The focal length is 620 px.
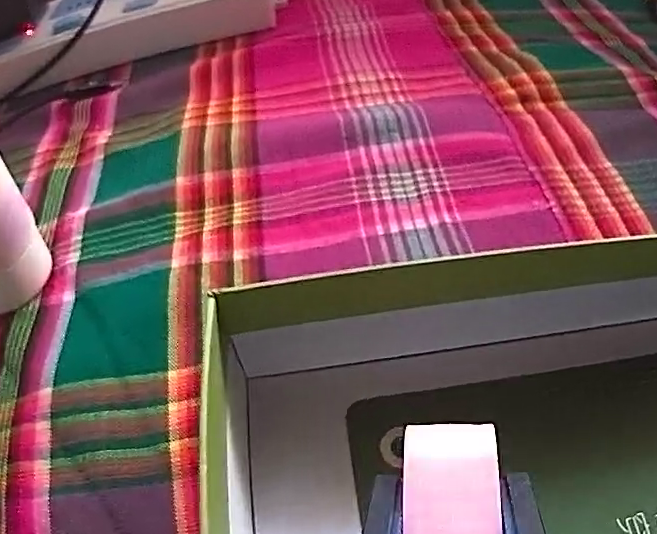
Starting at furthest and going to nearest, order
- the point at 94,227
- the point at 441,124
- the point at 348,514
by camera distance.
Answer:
1. the point at 441,124
2. the point at 94,227
3. the point at 348,514

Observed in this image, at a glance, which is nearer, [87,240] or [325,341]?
[325,341]

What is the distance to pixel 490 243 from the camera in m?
0.19

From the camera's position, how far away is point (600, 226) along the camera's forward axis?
19.1cm

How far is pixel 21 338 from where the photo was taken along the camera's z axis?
18.5 cm

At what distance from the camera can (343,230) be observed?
0.654 feet

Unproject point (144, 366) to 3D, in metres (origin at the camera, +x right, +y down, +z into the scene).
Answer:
(-0.053, 0.027, 0.170)

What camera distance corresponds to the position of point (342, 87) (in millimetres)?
261

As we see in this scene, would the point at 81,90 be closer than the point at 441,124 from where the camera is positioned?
No

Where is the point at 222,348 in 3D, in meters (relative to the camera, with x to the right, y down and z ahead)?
(-0.025, 0.018, 0.141)

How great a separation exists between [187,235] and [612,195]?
148mm

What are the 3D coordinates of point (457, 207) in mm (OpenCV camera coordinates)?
(43, -20, 203)

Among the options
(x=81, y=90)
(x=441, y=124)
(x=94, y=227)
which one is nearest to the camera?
(x=94, y=227)

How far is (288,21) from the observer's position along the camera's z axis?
31.7cm

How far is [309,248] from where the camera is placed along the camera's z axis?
7.69 inches

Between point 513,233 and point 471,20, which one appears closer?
point 513,233

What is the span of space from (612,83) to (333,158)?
0.13 meters

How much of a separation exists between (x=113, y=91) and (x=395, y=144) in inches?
5.93

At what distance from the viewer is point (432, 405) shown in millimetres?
151

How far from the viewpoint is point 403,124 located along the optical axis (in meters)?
0.24

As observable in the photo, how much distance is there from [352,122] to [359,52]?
63mm

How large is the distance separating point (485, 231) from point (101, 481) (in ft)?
0.45

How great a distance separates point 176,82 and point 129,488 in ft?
0.65
